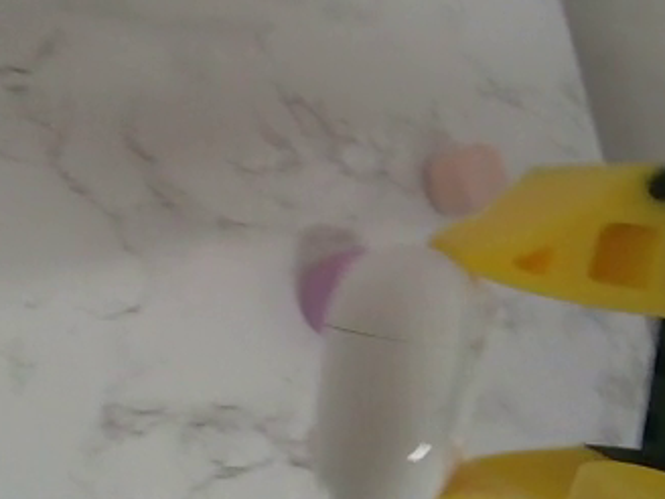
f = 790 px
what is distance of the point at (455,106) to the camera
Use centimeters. 51.2
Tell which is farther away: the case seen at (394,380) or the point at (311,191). point at (311,191)
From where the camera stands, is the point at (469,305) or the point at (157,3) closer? point at (469,305)
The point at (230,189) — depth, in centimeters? 33.4
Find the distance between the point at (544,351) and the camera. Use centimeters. 54.6
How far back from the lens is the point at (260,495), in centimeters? 31.4
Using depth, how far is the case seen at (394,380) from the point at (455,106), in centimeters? 41.7
